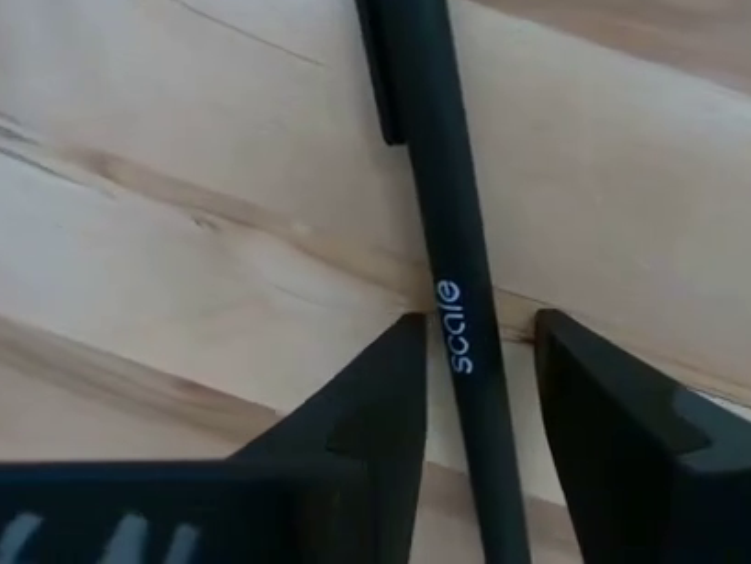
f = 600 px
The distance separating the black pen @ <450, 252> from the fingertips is 2.0 cm.
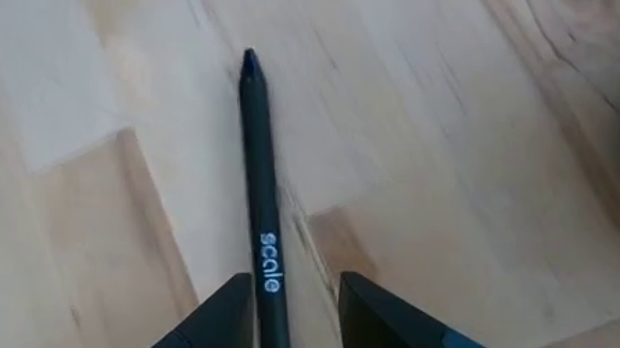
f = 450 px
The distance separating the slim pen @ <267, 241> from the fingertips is 3.4 cm.
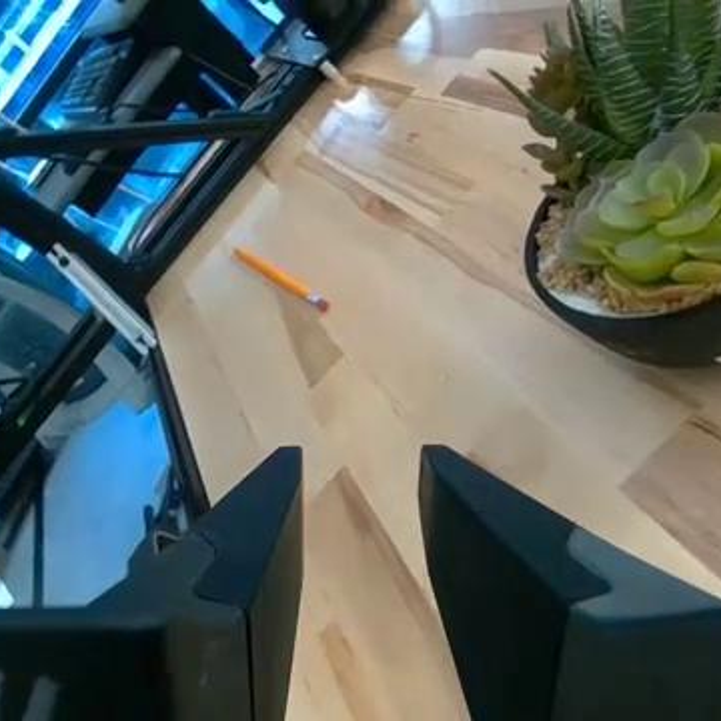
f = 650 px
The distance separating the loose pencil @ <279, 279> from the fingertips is 41.2 cm.
